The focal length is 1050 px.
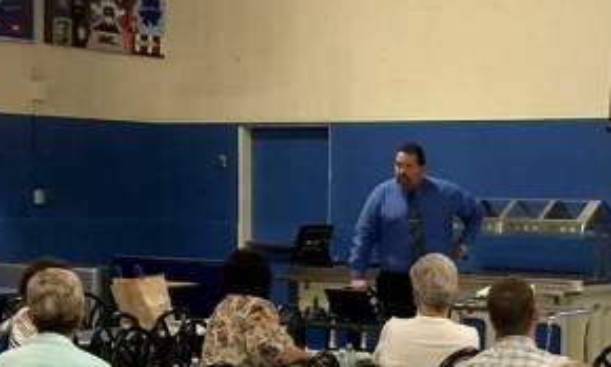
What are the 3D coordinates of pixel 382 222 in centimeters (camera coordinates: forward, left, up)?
(669, -49, -25)

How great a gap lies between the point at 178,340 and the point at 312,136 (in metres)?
4.08

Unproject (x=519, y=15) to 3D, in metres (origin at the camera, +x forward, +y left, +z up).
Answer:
(7.83, -1.61, 1.26)

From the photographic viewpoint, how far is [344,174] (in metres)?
8.67

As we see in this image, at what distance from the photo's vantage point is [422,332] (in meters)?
3.92

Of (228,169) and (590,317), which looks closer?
(590,317)

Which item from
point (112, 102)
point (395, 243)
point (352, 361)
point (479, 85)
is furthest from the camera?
point (112, 102)

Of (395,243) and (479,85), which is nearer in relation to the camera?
(395,243)

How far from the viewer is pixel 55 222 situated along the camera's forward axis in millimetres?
9026

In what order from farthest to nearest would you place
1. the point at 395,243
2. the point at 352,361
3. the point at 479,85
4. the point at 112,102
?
the point at 112,102 → the point at 479,85 → the point at 395,243 → the point at 352,361

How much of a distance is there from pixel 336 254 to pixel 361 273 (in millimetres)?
1979

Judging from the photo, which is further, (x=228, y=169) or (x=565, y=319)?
(x=228, y=169)

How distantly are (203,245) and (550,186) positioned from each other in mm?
3368

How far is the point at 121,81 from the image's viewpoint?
950cm

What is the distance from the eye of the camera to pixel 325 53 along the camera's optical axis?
8.82 metres

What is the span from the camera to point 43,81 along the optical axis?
8881 millimetres

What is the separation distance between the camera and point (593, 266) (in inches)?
293

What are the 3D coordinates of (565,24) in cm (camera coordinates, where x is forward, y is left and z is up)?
(762, -191, 117)

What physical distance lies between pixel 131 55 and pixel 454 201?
4041 millimetres

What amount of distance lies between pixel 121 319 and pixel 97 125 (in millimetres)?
3850

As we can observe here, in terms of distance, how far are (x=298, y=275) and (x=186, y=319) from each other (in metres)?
2.26

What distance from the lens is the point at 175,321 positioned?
20.8 ft

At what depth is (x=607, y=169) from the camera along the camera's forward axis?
7.46 m
